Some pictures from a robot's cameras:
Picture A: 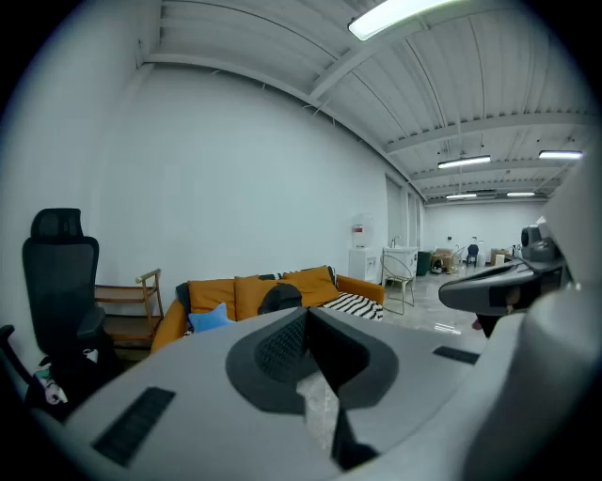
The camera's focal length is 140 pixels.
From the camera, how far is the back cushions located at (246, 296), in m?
around 0.84 meters
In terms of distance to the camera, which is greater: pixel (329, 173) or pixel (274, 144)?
pixel (329, 173)
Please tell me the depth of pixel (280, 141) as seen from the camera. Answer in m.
around 1.26 meters
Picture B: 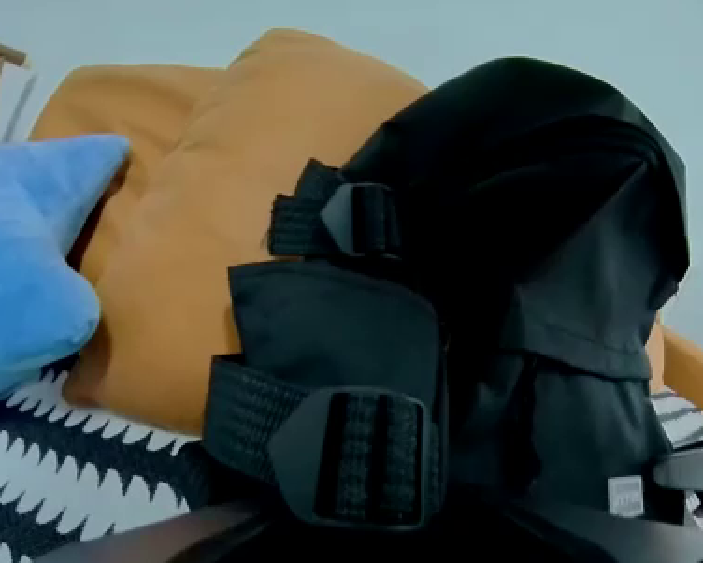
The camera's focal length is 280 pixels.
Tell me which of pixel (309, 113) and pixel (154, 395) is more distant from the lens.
pixel (309, 113)
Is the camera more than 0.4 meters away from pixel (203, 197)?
no
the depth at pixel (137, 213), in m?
around 0.17 meters
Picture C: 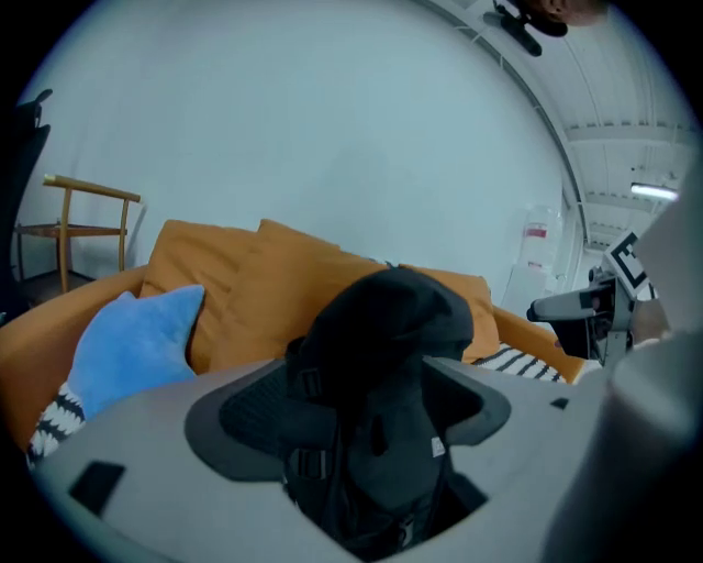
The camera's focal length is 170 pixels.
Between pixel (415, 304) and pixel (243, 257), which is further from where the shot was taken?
pixel (243, 257)
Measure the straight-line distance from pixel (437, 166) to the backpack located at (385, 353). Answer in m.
around 0.77 meters
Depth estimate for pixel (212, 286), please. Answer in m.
around 0.28 meters
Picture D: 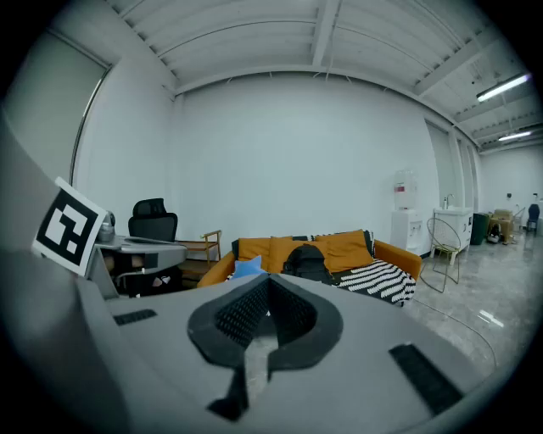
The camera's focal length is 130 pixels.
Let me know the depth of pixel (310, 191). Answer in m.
around 1.26 meters
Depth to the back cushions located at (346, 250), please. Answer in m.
around 1.05 meters
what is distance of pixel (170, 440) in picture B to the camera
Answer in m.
around 0.14 meters
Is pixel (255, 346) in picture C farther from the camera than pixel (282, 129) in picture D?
no
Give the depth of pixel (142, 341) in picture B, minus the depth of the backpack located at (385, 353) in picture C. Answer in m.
-0.03 meters
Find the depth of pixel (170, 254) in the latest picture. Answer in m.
around 0.13 meters
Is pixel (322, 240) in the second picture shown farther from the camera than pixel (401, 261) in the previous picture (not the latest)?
no
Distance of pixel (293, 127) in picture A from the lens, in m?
around 1.33 meters
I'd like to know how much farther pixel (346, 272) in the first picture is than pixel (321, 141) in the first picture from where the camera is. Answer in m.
around 0.31 meters
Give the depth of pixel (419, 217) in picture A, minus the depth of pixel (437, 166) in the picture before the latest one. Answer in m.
3.75 meters
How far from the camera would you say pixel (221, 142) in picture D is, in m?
around 1.26 meters
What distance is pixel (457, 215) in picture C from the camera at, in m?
around 0.67 meters
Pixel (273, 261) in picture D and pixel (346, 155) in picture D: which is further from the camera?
pixel (346, 155) in picture D
